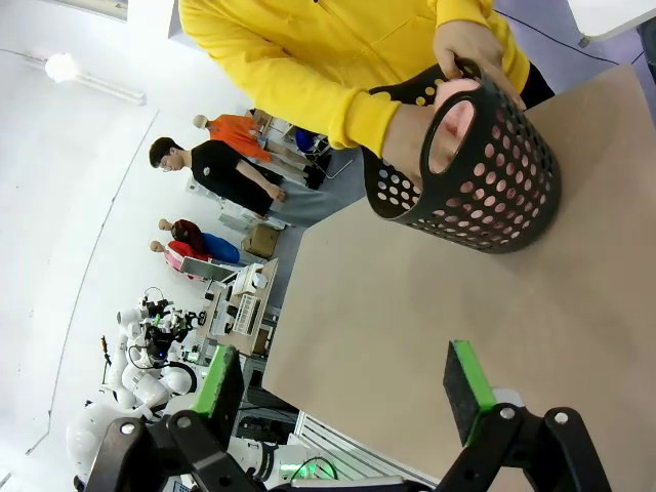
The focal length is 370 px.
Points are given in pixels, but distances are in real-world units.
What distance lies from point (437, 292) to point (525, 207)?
25.1cm

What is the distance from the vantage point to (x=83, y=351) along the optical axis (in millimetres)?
3397

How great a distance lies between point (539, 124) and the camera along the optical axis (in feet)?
1.686

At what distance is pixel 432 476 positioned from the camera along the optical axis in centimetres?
45.8

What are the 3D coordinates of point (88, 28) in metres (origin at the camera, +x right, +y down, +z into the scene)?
(-2.610, -2.448, 2.873)

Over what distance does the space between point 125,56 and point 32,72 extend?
151.8 cm

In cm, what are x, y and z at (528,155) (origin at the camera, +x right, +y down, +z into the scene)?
(22.7, -11.3, 37.2)

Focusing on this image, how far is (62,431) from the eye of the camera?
308.8 cm

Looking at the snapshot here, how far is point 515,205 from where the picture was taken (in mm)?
395

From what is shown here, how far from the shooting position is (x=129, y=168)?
12.662 ft

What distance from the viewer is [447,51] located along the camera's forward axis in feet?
1.391

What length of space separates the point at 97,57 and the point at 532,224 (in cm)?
469.2

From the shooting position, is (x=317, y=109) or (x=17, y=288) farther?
(x=17, y=288)

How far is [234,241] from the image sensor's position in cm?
436.8

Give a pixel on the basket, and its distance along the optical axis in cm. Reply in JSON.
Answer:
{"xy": [483, 178], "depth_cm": 36.3}

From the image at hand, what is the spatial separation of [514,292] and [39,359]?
452.4 centimetres

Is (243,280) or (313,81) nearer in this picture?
(313,81)

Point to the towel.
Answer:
(455, 128)

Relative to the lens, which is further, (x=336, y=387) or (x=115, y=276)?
(x=115, y=276)
